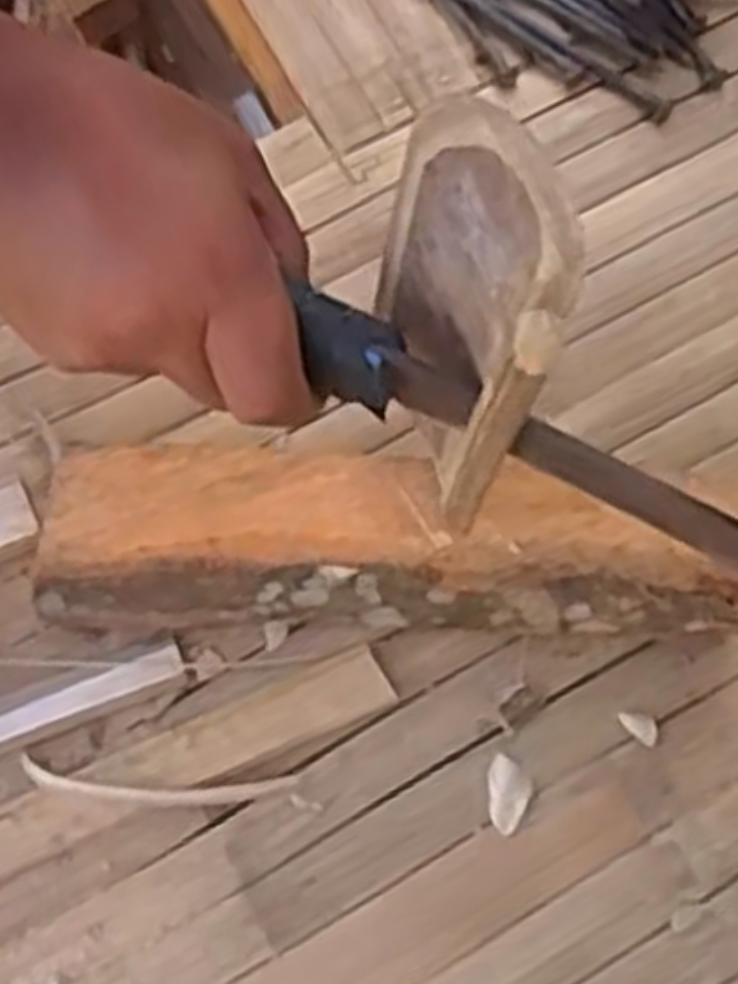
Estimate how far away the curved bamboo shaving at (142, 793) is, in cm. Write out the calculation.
Endpoints: (19, 763), (297, 784)
True span ≈ 9.7 cm
Apparent span = √((297 − 19)² + (784 − 763)²) = 279 px
Focal length ≈ 1350 px
Distance from the camera = focal length × true span / apparent span = 1350 × 9.7 / 279 = 46.9 cm
